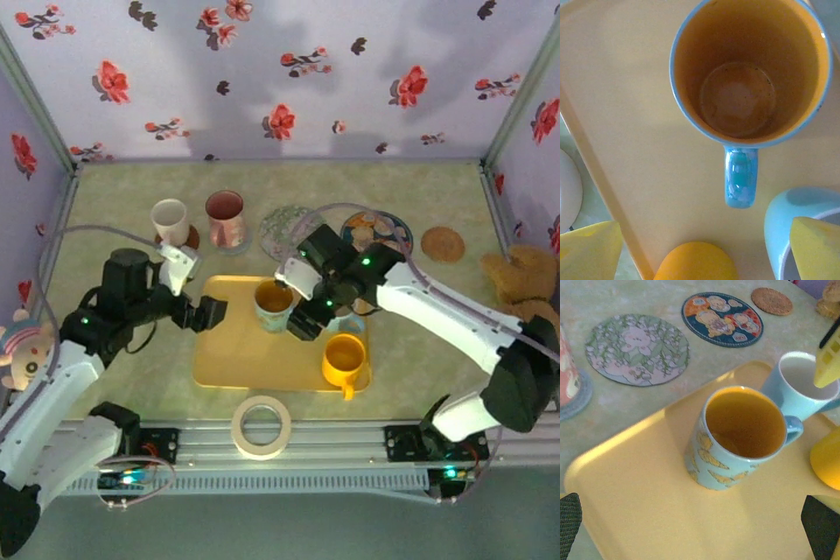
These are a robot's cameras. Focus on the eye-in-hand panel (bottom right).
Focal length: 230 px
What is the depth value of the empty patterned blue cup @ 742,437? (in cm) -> roughly 30.5 centimetres
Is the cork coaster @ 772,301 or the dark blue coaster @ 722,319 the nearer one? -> the dark blue coaster
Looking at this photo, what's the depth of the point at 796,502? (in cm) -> roughly 31.4 centimetres
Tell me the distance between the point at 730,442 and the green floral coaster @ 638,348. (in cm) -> roughly 22.9 centimetres
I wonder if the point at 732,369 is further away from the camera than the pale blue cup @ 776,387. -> yes
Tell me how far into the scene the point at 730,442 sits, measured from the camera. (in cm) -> roughly 32.9 centimetres
